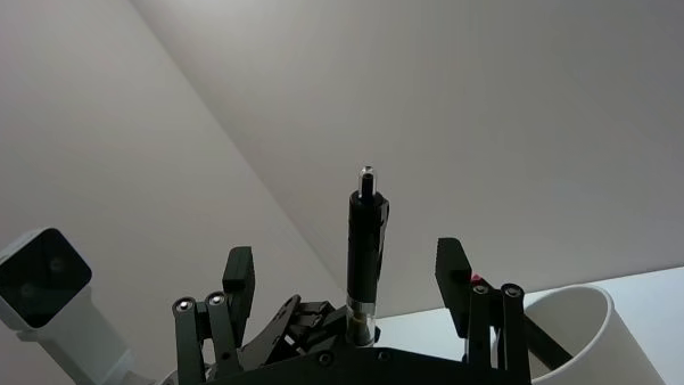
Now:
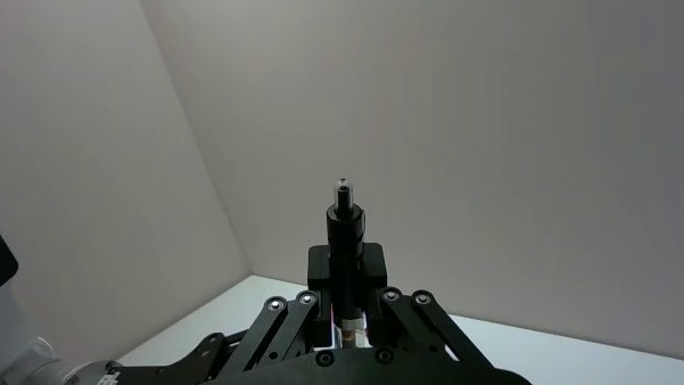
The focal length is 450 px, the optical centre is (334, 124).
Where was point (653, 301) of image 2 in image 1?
out of view
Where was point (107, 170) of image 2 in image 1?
[200, 245]
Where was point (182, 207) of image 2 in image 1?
[279, 266]
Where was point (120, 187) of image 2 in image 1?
[215, 259]
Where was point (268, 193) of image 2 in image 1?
hidden
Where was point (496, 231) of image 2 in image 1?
[592, 166]
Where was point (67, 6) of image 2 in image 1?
[132, 107]
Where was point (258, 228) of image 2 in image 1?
hidden
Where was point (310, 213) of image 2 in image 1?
[399, 228]
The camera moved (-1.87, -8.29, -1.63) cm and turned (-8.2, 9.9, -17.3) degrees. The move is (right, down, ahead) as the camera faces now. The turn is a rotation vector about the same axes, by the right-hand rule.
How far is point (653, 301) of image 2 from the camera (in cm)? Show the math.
Same point in image 1: out of view, so can't triangulate
Depth by eye ≈ 41.0 cm
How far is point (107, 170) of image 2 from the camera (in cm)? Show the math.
Same point in image 1: (200, 245)
Lens distortion: small
With the camera's turn undone = (200, 245) rotated by (8.2, -9.9, 17.3) degrees = (92, 126)
Parallax in y = 126 - 170 = -44 px
Pixels from centre = 126 - 124 = 2 px
Depth = (focal length × move down - pixels from centre × move ahead) / parallax = (450 × (-8.29) - 2 × (-1.63)) / (-44) = (-3730.5 - (-3.26)) / (-44) = -3727.24 / (-44) = 84.7 cm
